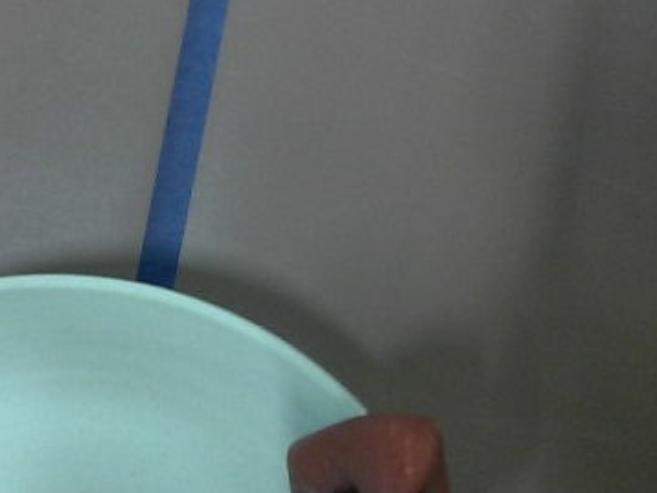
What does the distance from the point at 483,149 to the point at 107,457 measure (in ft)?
0.425

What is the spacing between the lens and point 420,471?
0.151 meters

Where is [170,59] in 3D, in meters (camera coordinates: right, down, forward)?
(-0.042, -0.050, 0.229)

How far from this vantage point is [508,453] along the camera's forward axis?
23.6cm

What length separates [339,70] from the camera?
0.230 metres

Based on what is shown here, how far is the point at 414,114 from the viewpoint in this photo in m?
0.231

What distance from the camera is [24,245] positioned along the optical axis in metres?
0.230

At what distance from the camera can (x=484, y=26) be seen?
0.230 m

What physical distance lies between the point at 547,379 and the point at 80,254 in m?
0.131

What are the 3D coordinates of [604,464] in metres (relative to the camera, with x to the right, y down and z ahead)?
(0.076, 0.060, 0.237)

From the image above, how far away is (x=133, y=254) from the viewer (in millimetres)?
231

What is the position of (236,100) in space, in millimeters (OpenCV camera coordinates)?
(-25, -39, 229)

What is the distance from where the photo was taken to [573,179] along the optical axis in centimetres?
23.3

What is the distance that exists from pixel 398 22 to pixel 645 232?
0.088 meters

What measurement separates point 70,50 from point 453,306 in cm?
12.3

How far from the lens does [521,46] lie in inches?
9.09

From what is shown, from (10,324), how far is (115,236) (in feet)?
0.116

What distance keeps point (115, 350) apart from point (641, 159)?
0.149m
